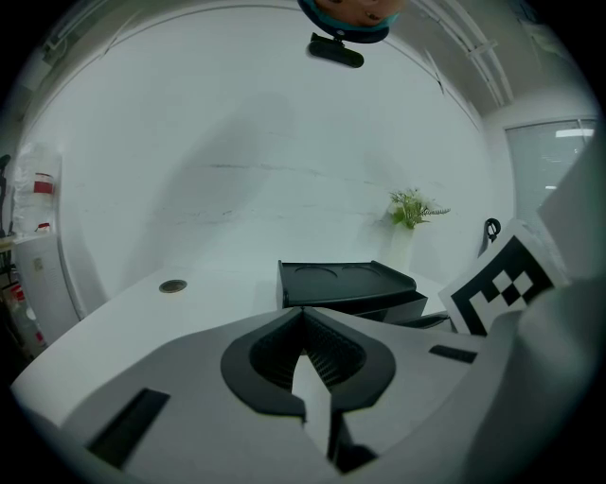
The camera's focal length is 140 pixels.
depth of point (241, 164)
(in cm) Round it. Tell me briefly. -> Estimated at 32 cm.
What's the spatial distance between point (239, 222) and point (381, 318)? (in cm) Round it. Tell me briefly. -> Somewhere around 36 cm.
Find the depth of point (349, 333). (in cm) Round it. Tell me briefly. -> Roughly 7 cm from the viewpoint.
